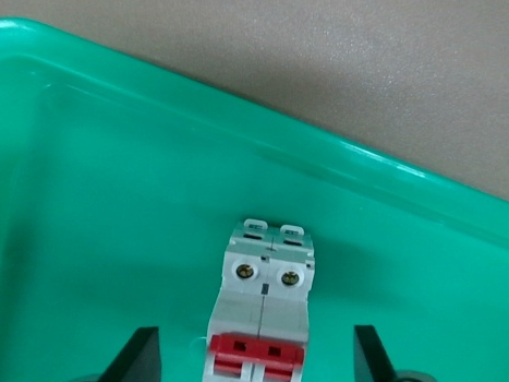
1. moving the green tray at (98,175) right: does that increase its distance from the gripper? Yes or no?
No.
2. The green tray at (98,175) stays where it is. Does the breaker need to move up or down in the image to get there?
up
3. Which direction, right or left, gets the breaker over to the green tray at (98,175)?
left
